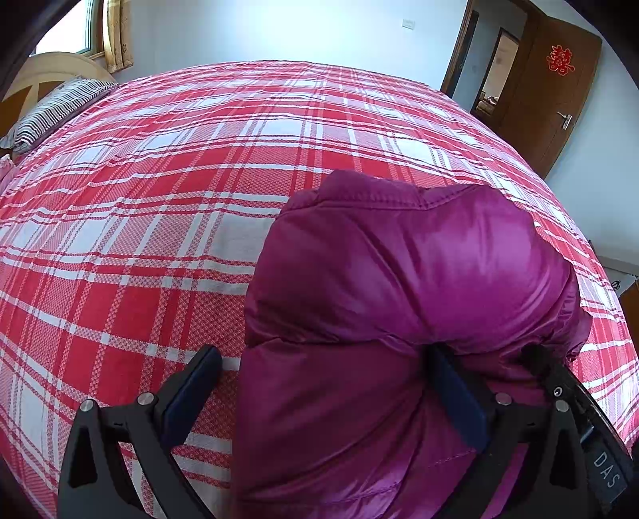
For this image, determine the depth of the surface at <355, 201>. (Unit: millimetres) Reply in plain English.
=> Looking through the camera, the surface at <355, 201> is about 85 mm away.
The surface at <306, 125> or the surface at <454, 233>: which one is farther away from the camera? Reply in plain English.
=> Of the surface at <306, 125> and the surface at <454, 233>, the camera is farther from the surface at <306, 125>.
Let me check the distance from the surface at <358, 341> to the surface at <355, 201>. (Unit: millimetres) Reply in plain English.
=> Measured in 3D, the distance from the surface at <358, 341> to the surface at <355, 201> is 53 mm.
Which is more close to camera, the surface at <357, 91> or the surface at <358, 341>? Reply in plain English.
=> Looking at the surface at <357, 91> and the surface at <358, 341>, what sits nearer the lens is the surface at <358, 341>.
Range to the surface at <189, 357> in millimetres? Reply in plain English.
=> Measured from the camera, the surface at <189, 357> is 106 mm away.
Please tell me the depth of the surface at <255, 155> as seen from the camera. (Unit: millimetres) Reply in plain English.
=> The surface at <255, 155> has a depth from the camera of 212 mm.
